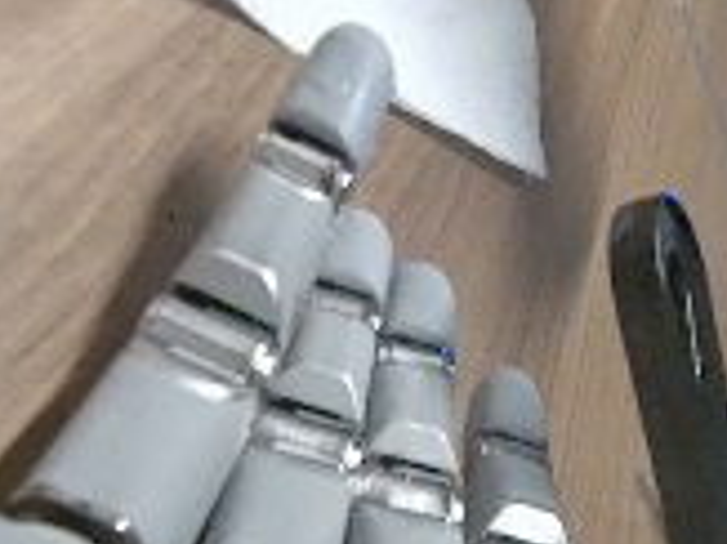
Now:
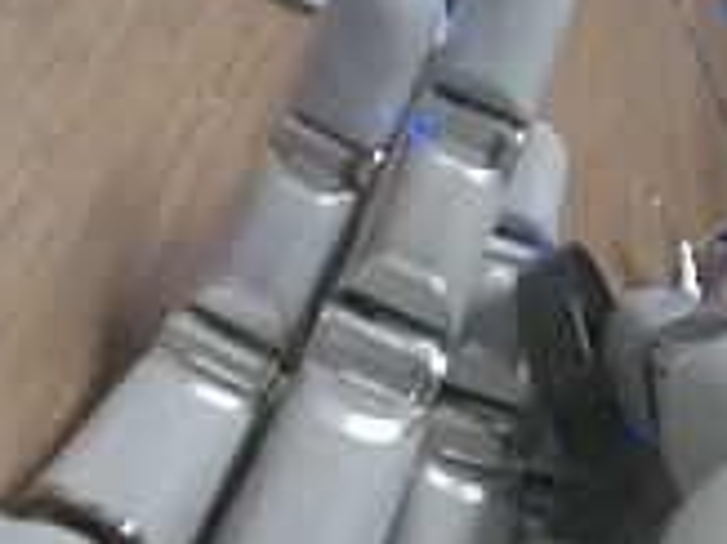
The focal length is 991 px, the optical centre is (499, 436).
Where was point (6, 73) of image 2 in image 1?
[207, 147]
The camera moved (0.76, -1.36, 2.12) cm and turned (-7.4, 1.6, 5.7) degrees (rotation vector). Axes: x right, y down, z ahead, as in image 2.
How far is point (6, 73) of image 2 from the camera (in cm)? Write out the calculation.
In image 1: (207, 147)
Lens distortion: small, but non-square pixels can throw off triangulation
Depth by eye ≈ 12.4 cm
